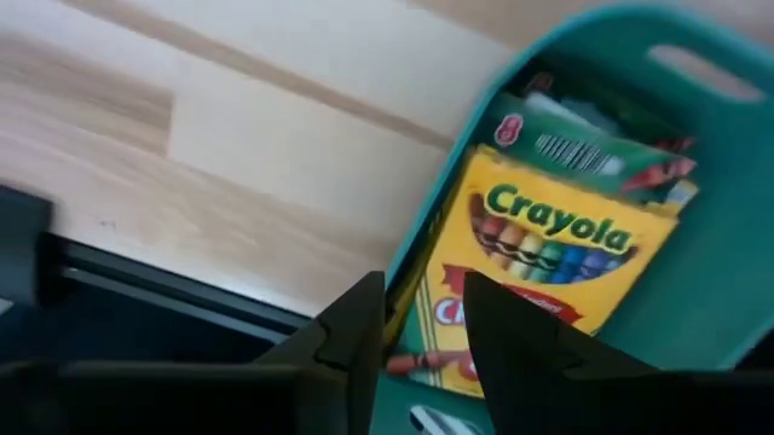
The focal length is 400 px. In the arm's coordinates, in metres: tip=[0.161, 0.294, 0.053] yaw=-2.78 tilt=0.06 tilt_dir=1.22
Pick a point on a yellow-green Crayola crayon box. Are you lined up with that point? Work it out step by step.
Yellow-green Crayola crayon box: at (556, 242)
Going straight down, the gripper lands at: (419, 196)
Offset right in the image: about 0.048 m
Offset up in the image: about -0.002 m
Image right, in the arm's axes = (cos(yaw), sin(yaw)) = (cos(-2.78), sin(-2.78)) = (-0.935, -0.354)
Image up, in the arm's axes = (-sin(yaw), cos(yaw)) = (0.354, -0.935)
Move = offset right * image right + offset up * image up = 0.048 * (-0.935, -0.354) + (-0.002) * (0.354, -0.935) = (-0.046, -0.015) m
Target = tip + move = (0.161, 0.294) + (-0.046, -0.015) = (0.115, 0.279) m
Distance to move = sqrt((-0.046)^2 + (-0.015)^2) = 0.048 m
Lined up (within 0.02 m)? 0.048 >= 0.02, so no
